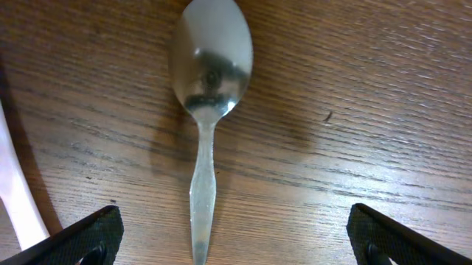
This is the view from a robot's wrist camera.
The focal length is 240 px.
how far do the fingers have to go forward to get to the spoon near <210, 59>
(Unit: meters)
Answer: 0.013 meters.
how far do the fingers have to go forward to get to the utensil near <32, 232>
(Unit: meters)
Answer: 0.012 meters.
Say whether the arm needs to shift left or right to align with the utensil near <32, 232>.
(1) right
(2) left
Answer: (2)
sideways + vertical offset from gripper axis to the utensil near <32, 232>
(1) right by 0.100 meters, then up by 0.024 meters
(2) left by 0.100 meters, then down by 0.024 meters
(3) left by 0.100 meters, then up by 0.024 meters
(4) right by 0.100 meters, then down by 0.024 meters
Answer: (2)
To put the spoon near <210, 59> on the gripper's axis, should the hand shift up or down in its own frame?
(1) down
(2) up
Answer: (2)
